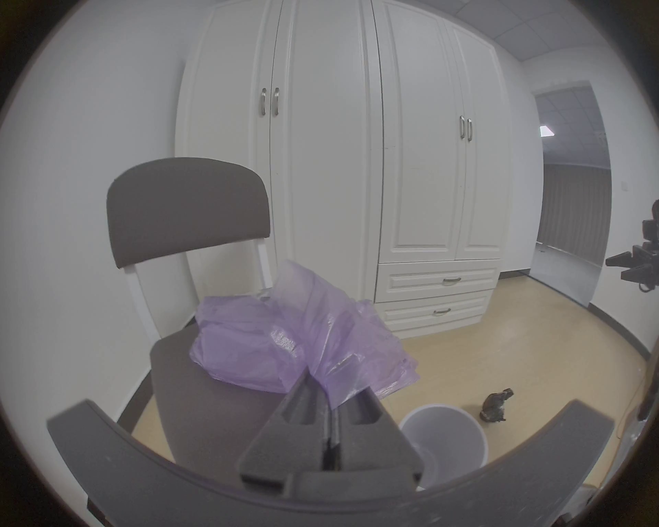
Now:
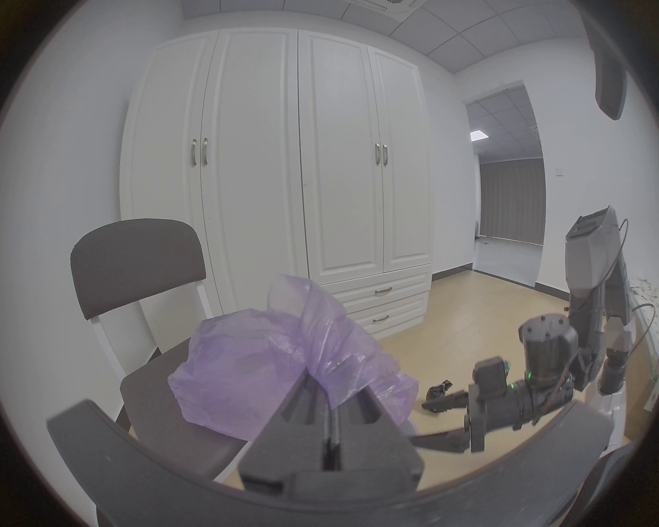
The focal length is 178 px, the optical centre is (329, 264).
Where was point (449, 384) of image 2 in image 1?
[510, 393]
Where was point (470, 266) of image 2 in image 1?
[527, 271]
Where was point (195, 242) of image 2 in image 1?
[262, 193]
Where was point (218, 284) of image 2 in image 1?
[278, 249]
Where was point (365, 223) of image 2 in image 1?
[445, 201]
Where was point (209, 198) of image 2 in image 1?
[278, 152]
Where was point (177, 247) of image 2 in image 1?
[241, 196]
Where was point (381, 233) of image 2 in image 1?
[459, 216]
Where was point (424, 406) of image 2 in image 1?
[480, 413]
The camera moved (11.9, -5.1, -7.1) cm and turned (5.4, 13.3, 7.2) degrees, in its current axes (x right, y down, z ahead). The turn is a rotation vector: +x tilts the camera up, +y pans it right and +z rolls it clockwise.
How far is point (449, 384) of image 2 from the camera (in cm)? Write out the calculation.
Same point in image 1: (510, 393)
Lens distortion: too large to triangulate
Depth by eye: about 50.3 cm
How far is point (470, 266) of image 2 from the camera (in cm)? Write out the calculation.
Same point in image 1: (527, 271)
Lens distortion: too large to triangulate
Depth by eye: about 217.3 cm
